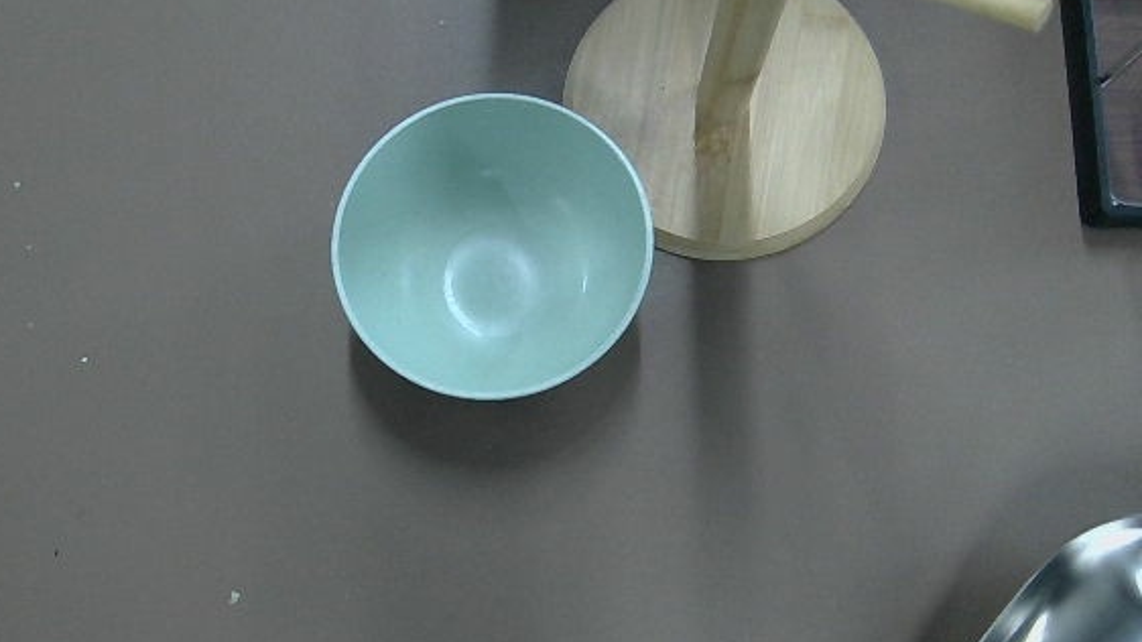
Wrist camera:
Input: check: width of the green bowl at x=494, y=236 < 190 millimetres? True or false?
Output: True.
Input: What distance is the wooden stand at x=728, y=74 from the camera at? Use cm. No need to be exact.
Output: 40 centimetres.
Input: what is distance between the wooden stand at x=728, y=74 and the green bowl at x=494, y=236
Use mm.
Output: 125 millimetres.
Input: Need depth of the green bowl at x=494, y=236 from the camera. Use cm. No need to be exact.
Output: 44 centimetres.
